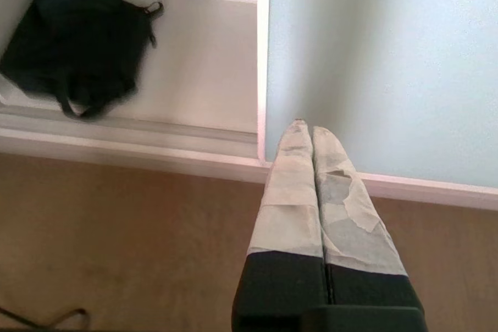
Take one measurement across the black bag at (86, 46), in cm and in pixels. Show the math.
Real size ≈ 32.1 cm
Opposite edges: (23, 17), (137, 70)
Size in pixels = √((137 - 23)² + (70 - 17)²) = 126 px
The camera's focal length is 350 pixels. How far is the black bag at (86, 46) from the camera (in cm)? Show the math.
Depth = focal length · real size / size in pixels = 350 · 32.1 / 126 = 89.2 cm
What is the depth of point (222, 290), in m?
0.768
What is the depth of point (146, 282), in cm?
76.6
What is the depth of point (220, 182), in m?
0.903
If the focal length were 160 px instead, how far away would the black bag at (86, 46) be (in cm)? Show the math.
Depth = focal length · real size / size in pixels = 160 · 32.1 / 126 = 40.8 cm
